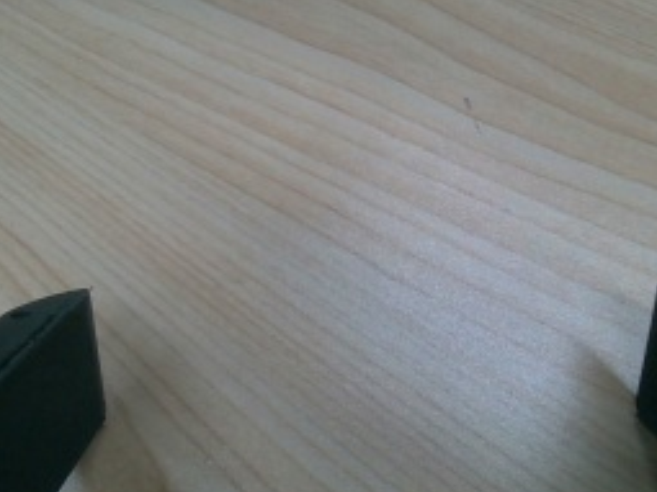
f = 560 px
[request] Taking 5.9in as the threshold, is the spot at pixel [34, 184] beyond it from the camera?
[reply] Nope
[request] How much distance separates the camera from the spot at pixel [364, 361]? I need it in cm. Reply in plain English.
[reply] From the lens, the spot at pixel [364, 361] is about 10.0cm away.
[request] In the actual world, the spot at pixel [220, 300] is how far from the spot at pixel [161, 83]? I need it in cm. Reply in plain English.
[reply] Going straight from the spot at pixel [220, 300] to the spot at pixel [161, 83] covers 5.8cm.
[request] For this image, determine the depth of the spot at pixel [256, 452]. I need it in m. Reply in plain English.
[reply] Looking through the camera, the spot at pixel [256, 452] is about 0.092m away.
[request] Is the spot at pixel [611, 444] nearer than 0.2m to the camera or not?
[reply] Yep
